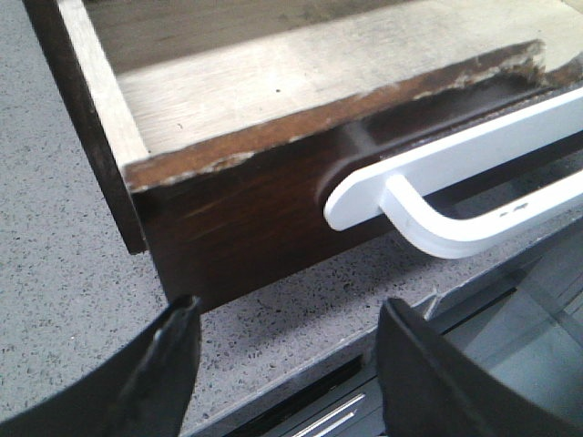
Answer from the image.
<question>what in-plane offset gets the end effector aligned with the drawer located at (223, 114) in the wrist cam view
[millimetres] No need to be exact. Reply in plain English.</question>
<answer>Just 36 millimeters to the left and 28 millimeters up.</answer>
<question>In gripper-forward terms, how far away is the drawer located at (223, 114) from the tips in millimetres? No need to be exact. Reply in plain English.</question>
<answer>Something like 160 millimeters.</answer>
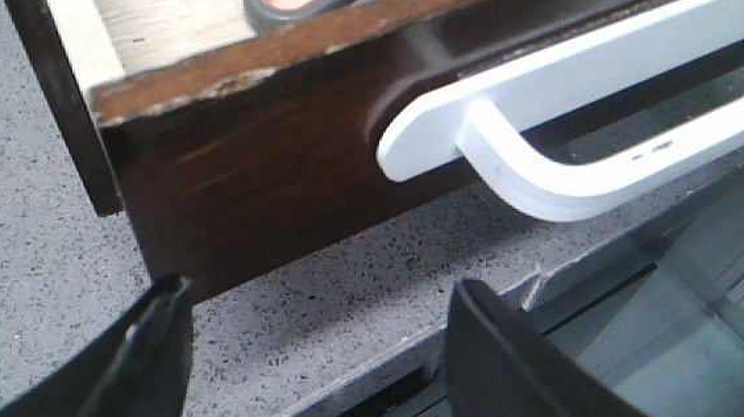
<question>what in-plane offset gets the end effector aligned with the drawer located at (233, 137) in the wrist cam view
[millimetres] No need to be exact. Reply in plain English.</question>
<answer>Just 16 millimeters to the left and 29 millimeters up.</answer>
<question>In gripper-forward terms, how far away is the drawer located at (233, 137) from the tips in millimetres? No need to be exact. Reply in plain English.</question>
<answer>Something like 17 millimeters.</answer>
